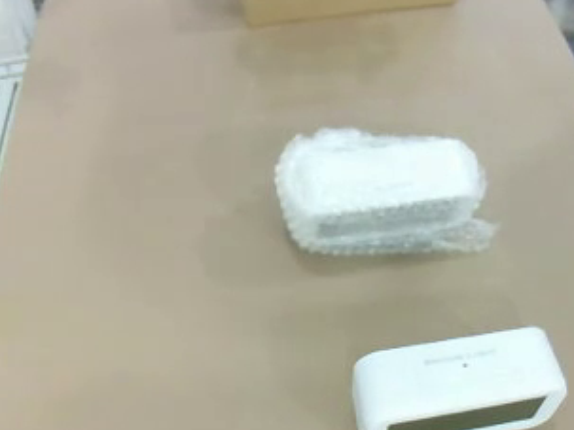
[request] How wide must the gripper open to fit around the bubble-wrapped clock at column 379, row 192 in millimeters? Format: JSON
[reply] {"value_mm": 98}
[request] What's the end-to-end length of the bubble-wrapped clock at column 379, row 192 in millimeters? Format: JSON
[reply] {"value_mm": 154}
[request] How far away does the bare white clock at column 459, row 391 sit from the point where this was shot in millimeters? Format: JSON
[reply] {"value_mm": 423}
